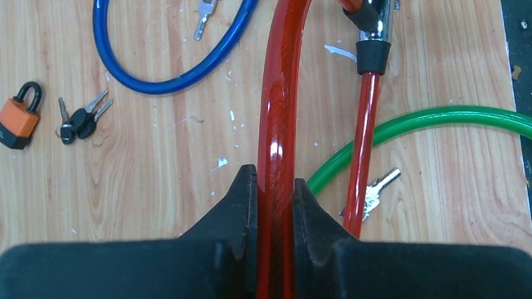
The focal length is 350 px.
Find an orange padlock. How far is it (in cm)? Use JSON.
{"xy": [12, 126], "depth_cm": 37.7}
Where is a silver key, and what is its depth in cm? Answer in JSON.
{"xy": [373, 189], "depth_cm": 25.9}
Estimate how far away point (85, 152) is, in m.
0.365
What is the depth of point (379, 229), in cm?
25.9
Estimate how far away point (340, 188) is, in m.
0.270
